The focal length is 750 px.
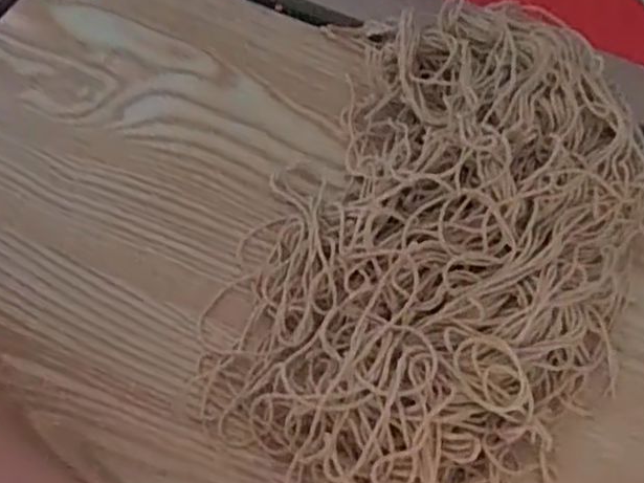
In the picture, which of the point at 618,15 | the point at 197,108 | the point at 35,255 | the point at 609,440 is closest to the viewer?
the point at 609,440

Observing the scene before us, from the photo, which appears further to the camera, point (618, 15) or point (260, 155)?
point (618, 15)

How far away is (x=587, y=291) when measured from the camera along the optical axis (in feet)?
1.131

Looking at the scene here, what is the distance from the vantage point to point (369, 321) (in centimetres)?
34.1

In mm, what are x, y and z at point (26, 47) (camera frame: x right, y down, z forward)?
(-176, -116, 463)

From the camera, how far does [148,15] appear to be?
0.477 metres

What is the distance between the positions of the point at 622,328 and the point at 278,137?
0.212 meters

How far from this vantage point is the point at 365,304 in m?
0.347

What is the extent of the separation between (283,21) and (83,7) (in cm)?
12.3

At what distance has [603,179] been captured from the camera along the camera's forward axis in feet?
1.170

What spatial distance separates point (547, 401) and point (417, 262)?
0.087 m

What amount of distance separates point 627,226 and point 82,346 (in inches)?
10.68

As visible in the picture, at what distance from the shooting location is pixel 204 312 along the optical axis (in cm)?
37.4

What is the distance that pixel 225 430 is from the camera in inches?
13.59

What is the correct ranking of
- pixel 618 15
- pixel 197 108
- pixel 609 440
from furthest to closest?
pixel 618 15, pixel 197 108, pixel 609 440

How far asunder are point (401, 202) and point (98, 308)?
6.24 inches

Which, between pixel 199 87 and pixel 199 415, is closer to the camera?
pixel 199 415

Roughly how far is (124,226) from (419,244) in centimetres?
15.7

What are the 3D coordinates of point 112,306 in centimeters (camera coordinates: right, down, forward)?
(-10.3, 3.2, 37.7)

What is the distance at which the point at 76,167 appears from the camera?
417 mm

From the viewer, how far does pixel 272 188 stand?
0.405 meters

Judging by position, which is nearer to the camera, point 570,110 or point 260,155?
point 570,110

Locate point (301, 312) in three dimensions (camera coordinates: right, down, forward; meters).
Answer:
(-0.010, 0.034, 0.360)
